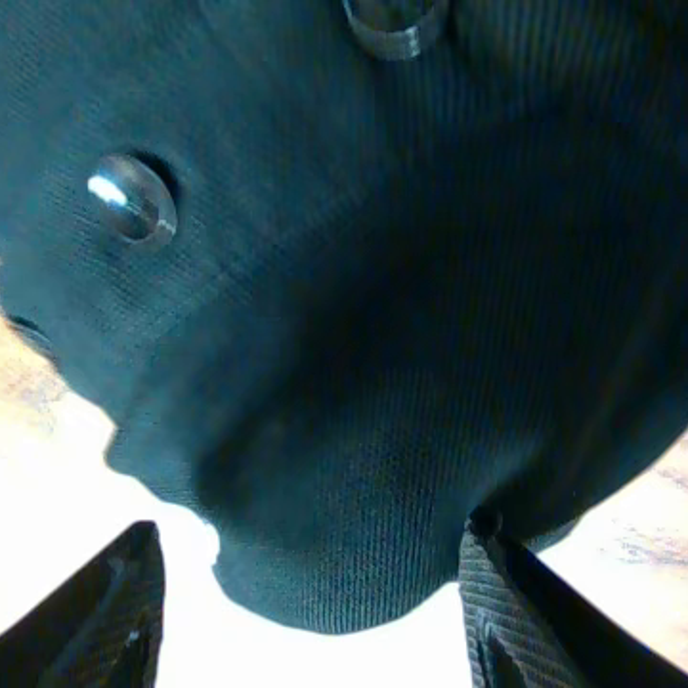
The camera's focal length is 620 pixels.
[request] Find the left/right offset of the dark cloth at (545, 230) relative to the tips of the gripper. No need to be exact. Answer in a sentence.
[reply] The side-to-side move that centers the gripper on the dark cloth at (545, 230) is 4 centimetres to the right.
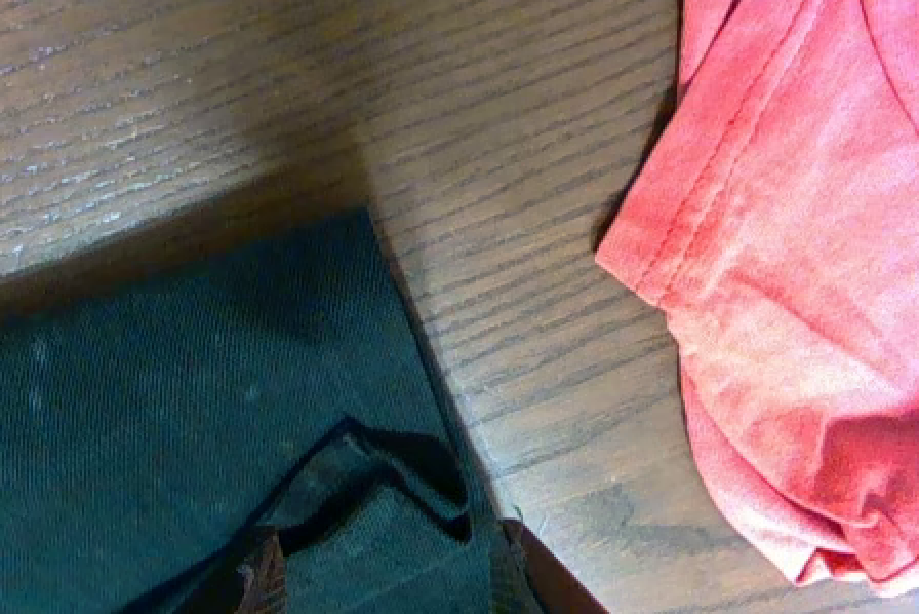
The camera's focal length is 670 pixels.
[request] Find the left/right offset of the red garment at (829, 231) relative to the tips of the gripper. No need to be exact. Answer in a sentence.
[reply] The side-to-side move that centers the gripper on the red garment at (829, 231) is 11 centimetres to the right.
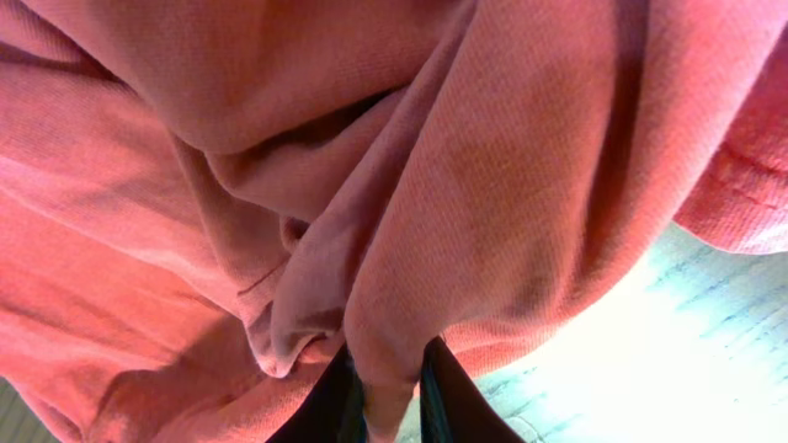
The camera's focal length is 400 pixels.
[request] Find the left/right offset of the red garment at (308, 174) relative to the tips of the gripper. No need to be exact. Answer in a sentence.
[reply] The side-to-side move that centers the gripper on the red garment at (308, 174) is 2 centimetres to the left.
